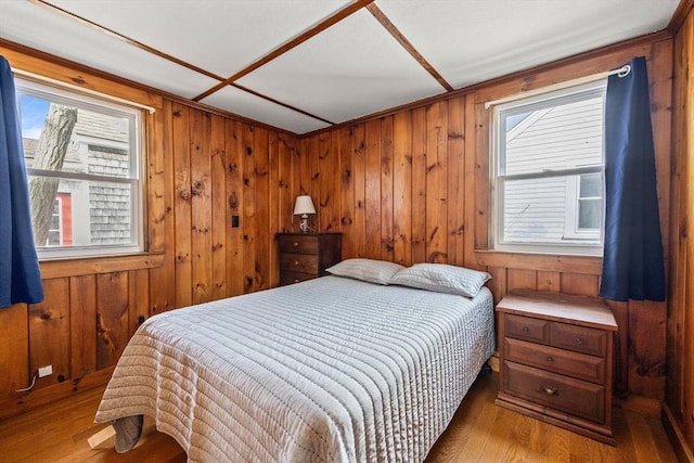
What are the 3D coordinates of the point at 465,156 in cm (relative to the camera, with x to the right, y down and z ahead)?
(99, -63, 253)

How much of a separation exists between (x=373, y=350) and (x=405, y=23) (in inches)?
67.0

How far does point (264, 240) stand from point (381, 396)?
8.64ft

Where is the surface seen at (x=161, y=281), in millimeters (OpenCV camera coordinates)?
(-1578, 423, 2566)

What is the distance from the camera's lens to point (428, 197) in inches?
108

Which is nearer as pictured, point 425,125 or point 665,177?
point 665,177

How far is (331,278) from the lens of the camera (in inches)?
111

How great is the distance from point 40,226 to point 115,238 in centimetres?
43

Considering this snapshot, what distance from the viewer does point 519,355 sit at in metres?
1.88

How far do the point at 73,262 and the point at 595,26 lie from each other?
3.59 metres

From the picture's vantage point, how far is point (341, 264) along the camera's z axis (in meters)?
2.97

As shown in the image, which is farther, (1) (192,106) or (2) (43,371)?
(1) (192,106)

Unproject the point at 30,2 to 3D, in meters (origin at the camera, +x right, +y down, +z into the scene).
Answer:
(-1.55, -1.12, 1.49)

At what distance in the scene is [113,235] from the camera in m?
2.37

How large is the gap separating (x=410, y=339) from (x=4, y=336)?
2451 millimetres

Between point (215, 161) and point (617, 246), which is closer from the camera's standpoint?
point (617, 246)

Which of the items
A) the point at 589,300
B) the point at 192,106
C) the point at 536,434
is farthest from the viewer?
the point at 192,106

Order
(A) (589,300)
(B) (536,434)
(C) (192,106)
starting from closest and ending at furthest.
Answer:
1. (B) (536,434)
2. (A) (589,300)
3. (C) (192,106)

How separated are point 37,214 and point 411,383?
2.59m

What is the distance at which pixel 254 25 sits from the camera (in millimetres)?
1671

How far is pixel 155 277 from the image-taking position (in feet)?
8.31

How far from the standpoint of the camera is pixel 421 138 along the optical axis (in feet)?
9.12

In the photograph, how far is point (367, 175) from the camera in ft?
10.4
